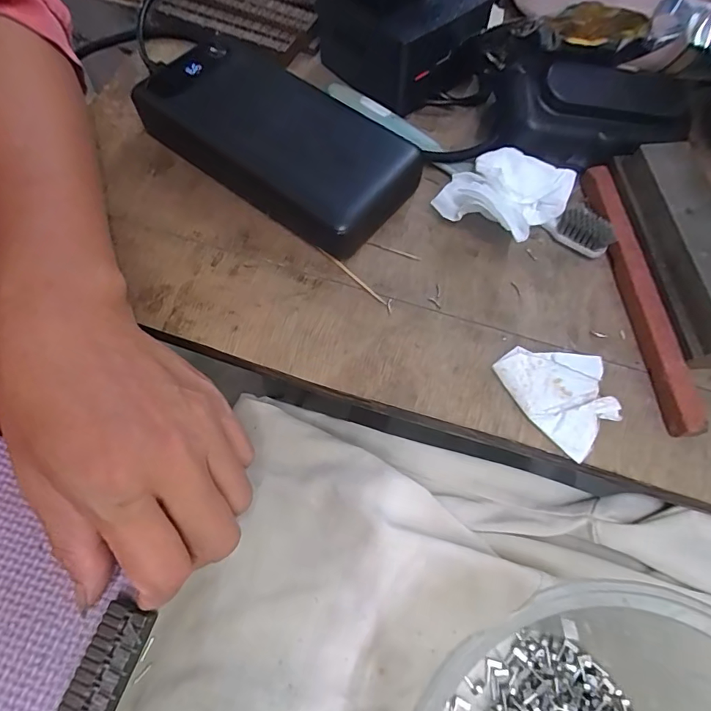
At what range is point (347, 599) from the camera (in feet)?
0.619

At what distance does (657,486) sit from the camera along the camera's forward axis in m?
0.190

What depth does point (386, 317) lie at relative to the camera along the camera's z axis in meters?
0.221

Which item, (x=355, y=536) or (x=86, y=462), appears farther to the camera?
(x=355, y=536)

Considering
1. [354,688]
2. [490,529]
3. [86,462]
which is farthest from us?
[490,529]

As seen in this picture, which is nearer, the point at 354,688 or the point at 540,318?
the point at 354,688

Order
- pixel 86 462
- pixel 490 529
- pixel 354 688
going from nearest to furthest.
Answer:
pixel 86 462 → pixel 354 688 → pixel 490 529

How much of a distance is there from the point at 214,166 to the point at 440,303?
5.70 inches

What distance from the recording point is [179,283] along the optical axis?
228 mm

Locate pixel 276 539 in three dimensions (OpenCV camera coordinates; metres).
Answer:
(-0.035, 0.082, 0.201)

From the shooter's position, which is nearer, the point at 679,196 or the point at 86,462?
the point at 86,462

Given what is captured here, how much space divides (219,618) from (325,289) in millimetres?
156

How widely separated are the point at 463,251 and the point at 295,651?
7.95 inches

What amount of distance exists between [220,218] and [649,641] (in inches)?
11.13

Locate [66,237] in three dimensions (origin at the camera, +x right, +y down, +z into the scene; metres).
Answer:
(-0.125, -0.051, 0.195)

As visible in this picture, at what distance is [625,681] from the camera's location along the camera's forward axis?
18.9cm

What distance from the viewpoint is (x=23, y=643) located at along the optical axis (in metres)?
0.189

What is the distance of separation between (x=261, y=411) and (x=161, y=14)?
0.281 meters

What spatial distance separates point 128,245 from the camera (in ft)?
0.785

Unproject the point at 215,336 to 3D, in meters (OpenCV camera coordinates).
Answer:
(-0.067, -0.009, 0.216)

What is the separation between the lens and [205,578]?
0.651 feet

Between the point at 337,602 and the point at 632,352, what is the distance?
177 mm

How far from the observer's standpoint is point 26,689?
182mm
